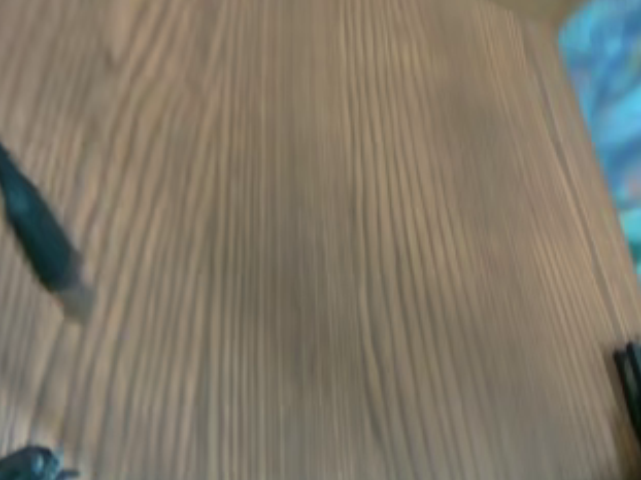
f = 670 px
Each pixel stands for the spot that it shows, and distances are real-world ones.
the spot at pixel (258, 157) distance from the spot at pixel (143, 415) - 7.2 inches
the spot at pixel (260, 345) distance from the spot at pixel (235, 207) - 3.5 inches
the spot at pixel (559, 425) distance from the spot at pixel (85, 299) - 11.3 inches
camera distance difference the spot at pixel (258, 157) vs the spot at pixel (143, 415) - 4.6 inches
